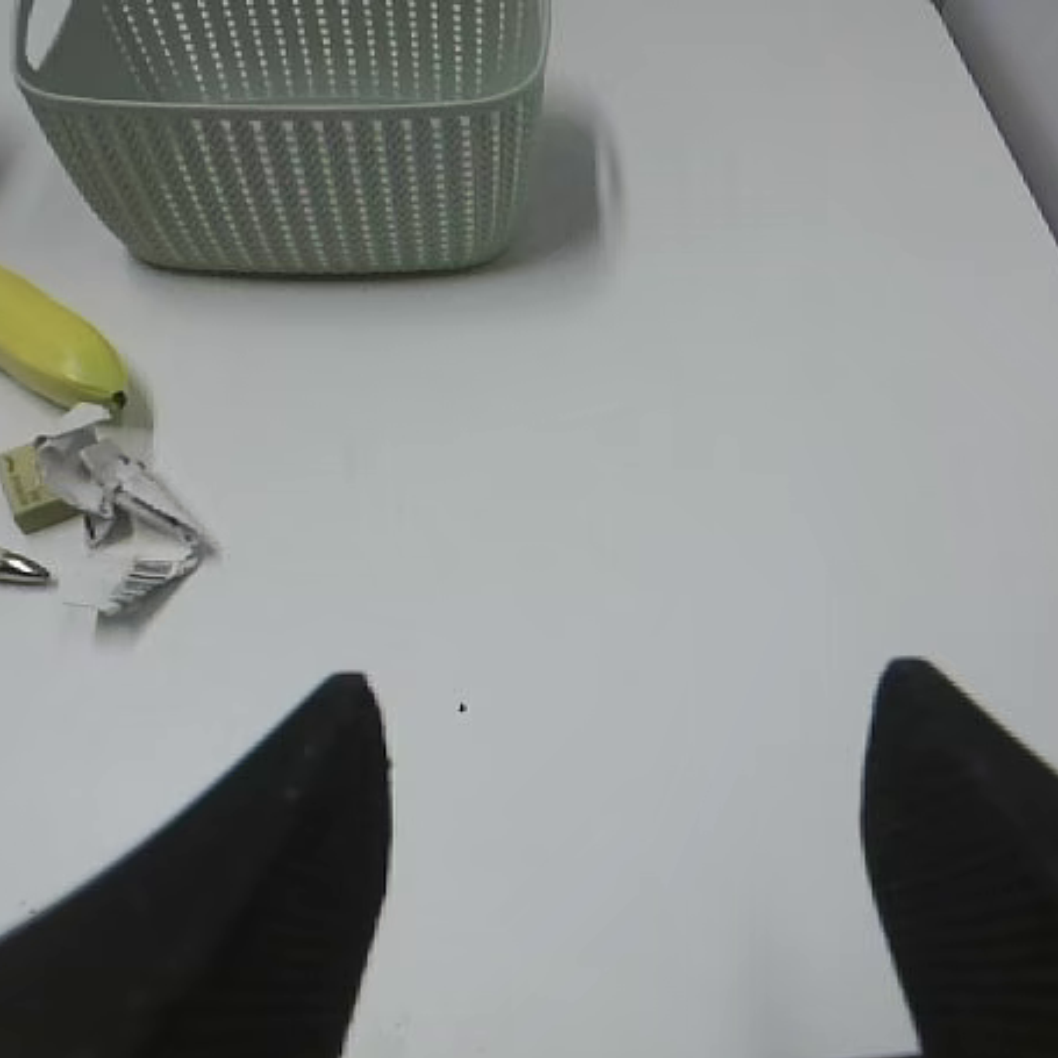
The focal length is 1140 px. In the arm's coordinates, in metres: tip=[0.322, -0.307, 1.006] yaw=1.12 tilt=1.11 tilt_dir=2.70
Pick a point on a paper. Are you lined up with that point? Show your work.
Paper: pixel (126, 519)
Going straight down, the gripper lands: below the image
Gap right in the image ≈ -0.182 m
Gap up in the image ≈ 0.208 m
Image right, in the arm's axes = (cos(yaw), sin(yaw)) = (cos(1.12), sin(1.12)) = (0.436, 0.900)
Image up, in the arm's axes = (-sin(yaw), cos(yaw)) = (-0.900, 0.436)
Move = gap right × image right + gap up × image up = -0.182 × (0.436, 0.900) + 0.208 × (-0.900, 0.436) = (-0.267, -0.073) m
New position = tip + move = (0.322, -0.307) + (-0.267, -0.073) = (0.055, -0.380) m
Length of the move = √((-0.267)² + (-0.073)²) = 0.277 m
Lined up (within 0.02 m)? 0.277 ≥ 0.02, so no
